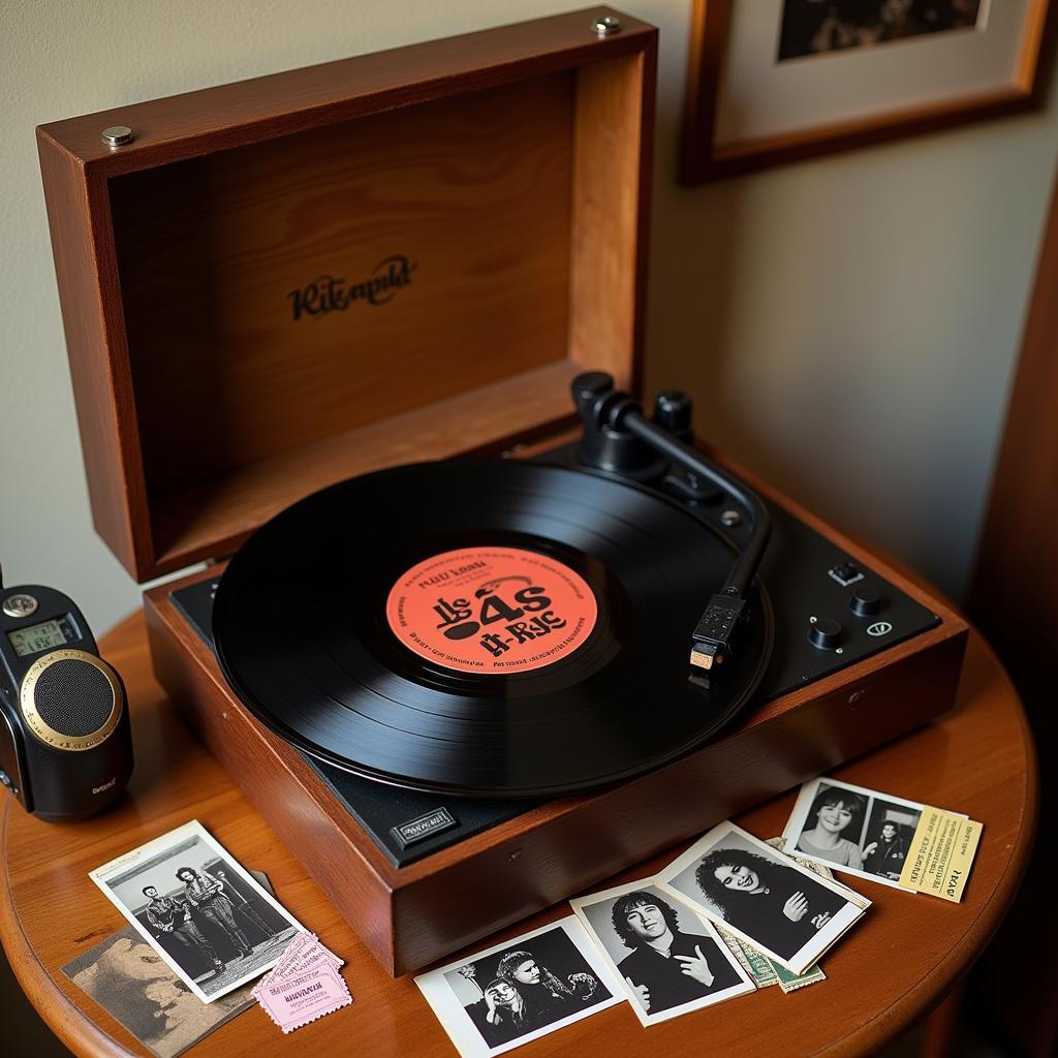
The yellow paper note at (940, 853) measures 1.3in across.
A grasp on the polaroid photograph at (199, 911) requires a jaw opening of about 2.4in.
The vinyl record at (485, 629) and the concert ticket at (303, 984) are 8.3in apart.
